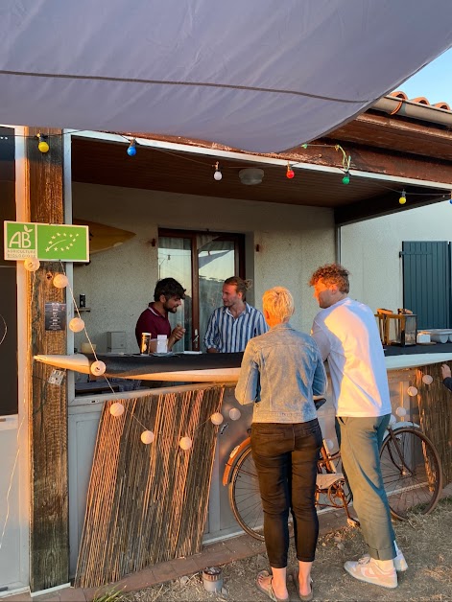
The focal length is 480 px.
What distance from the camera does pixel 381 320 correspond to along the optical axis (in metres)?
4.05

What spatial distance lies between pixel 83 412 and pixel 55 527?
0.61 meters

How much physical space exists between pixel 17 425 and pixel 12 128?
61.5 inches

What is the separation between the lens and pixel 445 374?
3830 millimetres

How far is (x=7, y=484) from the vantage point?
8.23 ft

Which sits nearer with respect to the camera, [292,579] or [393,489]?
[292,579]

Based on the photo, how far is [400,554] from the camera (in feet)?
9.27

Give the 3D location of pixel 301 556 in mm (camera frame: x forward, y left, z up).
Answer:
(2496, -397, -1341)

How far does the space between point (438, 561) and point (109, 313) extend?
11.6 ft

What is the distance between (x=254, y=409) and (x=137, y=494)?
91 centimetres

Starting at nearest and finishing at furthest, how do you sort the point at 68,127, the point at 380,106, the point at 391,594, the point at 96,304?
the point at 68,127 < the point at 391,594 < the point at 380,106 < the point at 96,304

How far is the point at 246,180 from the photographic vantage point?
3957 millimetres

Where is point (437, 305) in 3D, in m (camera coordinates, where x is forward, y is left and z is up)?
(6.46, -2.86, -0.06)

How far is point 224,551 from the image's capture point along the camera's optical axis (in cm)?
300

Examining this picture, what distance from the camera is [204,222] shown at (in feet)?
17.7

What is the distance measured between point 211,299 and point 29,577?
11.9 ft

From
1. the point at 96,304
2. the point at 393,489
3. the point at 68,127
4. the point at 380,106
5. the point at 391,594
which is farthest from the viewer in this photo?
the point at 96,304

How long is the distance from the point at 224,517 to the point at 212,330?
1.51 metres

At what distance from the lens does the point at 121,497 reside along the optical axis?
8.93 ft

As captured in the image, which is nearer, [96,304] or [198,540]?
[198,540]

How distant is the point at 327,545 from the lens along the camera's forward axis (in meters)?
3.09

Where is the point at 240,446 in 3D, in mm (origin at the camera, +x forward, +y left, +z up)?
(3072, -93, -938)
